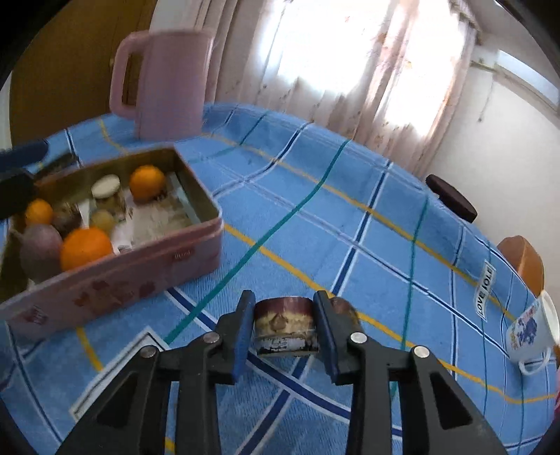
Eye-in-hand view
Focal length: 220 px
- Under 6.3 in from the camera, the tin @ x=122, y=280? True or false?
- True.
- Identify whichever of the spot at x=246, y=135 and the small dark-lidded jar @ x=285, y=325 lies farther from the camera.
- The spot at x=246, y=135.
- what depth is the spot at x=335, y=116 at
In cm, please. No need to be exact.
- 115 cm.
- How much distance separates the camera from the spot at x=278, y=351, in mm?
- 94 mm.
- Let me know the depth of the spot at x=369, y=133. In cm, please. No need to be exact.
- 128 cm.
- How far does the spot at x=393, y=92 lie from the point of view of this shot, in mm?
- 1079 mm.
